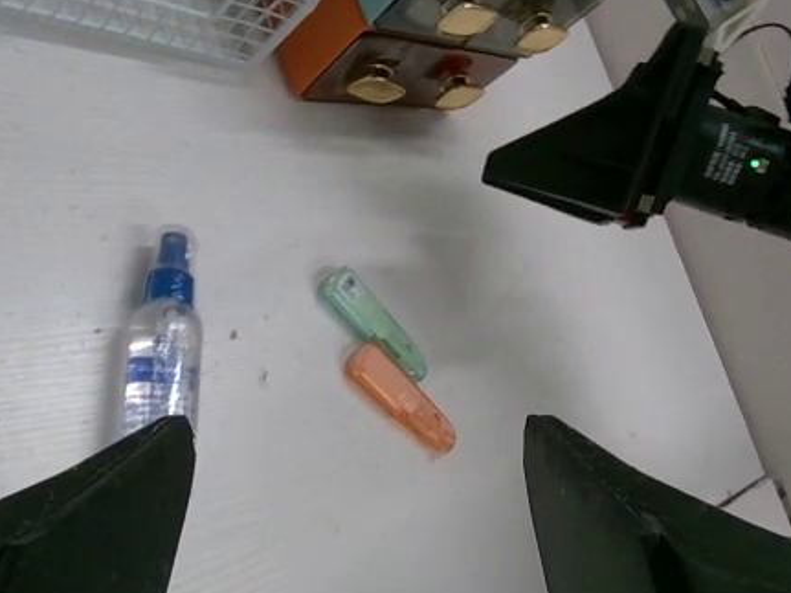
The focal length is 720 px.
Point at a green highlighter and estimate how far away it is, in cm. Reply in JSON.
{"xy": [345, 294], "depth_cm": 42.0}
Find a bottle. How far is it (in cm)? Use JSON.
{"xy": [162, 377], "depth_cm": 31.6}
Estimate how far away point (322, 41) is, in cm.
43.2
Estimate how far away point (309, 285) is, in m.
0.422
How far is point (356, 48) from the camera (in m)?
0.425
